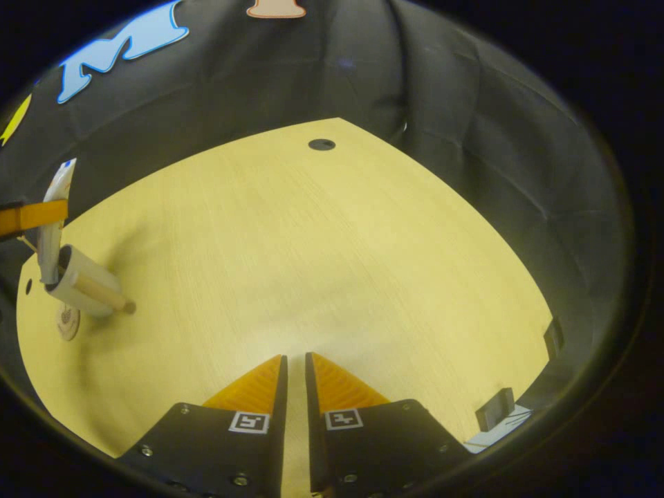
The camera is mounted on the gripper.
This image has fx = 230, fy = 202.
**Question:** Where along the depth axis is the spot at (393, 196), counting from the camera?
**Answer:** 0.319 meters

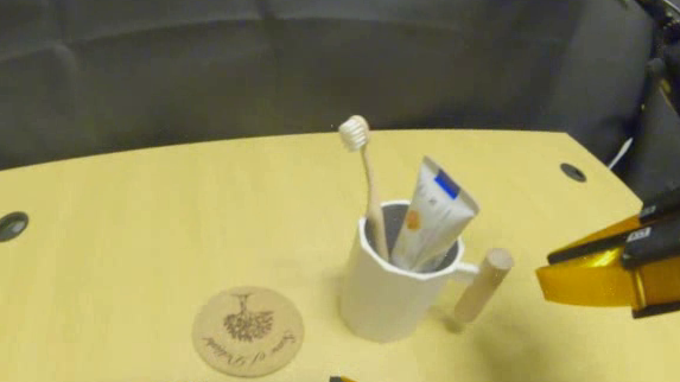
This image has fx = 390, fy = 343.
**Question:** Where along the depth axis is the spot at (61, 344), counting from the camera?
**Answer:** 0.251 meters

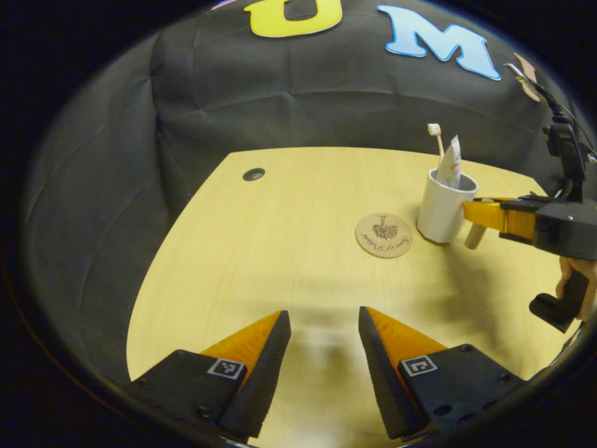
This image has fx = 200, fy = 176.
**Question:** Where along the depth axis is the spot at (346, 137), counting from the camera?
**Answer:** 0.545 meters

